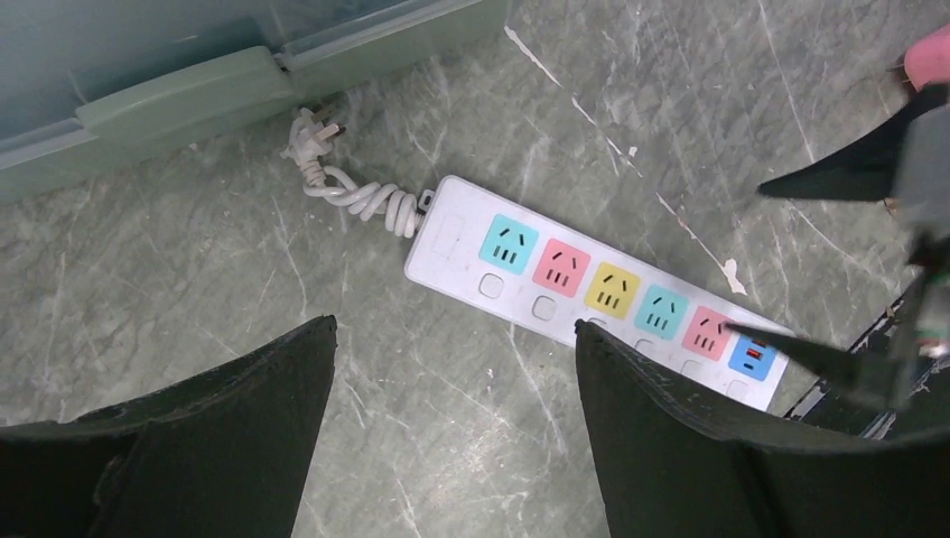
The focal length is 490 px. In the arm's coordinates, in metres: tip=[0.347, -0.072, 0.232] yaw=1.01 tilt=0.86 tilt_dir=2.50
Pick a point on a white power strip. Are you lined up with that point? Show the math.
White power strip: at (496, 257)
Going straight down, the gripper lands at: (439, 288)
Error right in the image: about 0.040 m
Error up in the image: about 0.023 m
Image right, in the arm's axes = (cos(yaw), sin(yaw)) = (cos(1.01), sin(1.01)) = (0.532, 0.847)
Image up, in the arm's axes = (-sin(yaw), cos(yaw)) = (-0.847, 0.532)
Move = error right * image right + error up * image up = 0.040 * (0.532, 0.847) + 0.023 * (-0.847, 0.532) = (0.002, 0.046) m
Target = tip + move = (0.347, -0.072) + (0.002, 0.046) = (0.349, -0.026) m
Length of the move = sqrt(0.002^2 + 0.046^2) = 0.046 m
Lined up (within 0.02 m)? 0.046 >= 0.02, so no
